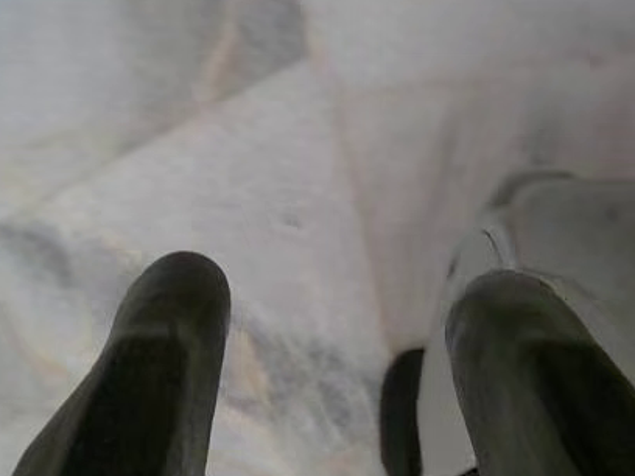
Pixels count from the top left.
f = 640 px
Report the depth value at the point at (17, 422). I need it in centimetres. Around 51.4 centimetres
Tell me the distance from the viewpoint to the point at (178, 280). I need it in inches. Around 3.6 inches
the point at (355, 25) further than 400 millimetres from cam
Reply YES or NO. YES
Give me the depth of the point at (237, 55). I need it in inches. Around 22.5 inches
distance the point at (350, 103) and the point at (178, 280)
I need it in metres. Around 0.494 metres
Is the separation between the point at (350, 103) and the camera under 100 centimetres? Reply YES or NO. YES
